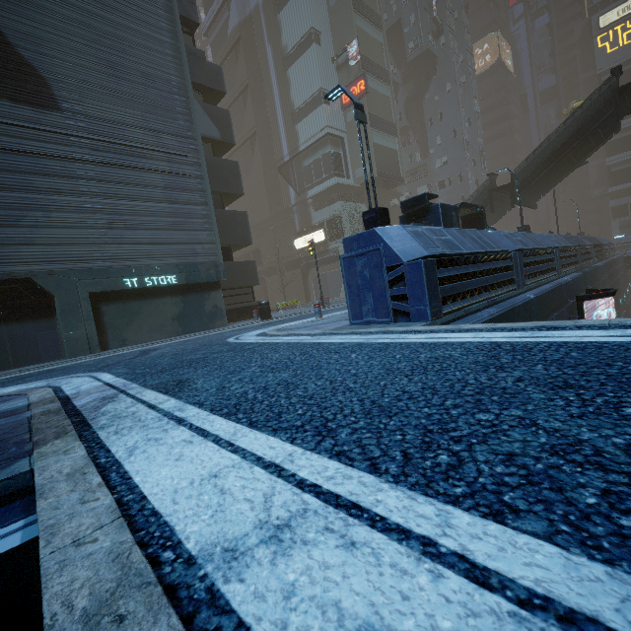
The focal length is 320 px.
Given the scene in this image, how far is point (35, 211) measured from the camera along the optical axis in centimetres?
1036

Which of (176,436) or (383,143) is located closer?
(176,436)

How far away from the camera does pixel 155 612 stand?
35.2 inches

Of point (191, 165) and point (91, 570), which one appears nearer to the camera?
point (91, 570)

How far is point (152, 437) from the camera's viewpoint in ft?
7.60

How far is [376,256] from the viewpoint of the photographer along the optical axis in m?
6.53

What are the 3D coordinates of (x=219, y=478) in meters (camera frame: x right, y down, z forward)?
(-0.49, 0.82, 1.59)

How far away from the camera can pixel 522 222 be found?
19.9 meters

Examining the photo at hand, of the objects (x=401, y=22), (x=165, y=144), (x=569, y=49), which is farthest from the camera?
(x=569, y=49)

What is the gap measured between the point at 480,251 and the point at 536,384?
22.4ft

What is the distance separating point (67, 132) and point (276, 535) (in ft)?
49.0

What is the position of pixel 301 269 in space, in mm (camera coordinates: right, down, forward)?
(-1790, -5740, 39500)

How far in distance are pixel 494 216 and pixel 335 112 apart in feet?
66.5

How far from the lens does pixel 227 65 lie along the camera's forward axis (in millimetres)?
44531

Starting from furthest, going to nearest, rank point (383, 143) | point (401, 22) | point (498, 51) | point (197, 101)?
1. point (498, 51)
2. point (401, 22)
3. point (383, 143)
4. point (197, 101)

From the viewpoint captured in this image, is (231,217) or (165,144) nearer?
(165,144)

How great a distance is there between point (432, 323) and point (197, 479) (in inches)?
203

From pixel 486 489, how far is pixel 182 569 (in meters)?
1.14

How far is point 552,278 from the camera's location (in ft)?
42.4

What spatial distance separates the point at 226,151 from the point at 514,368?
2141 centimetres

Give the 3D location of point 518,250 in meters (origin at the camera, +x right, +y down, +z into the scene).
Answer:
(6.63, -2.11, 10.33)

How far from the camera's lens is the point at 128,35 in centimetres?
1259

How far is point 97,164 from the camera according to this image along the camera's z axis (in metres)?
11.6
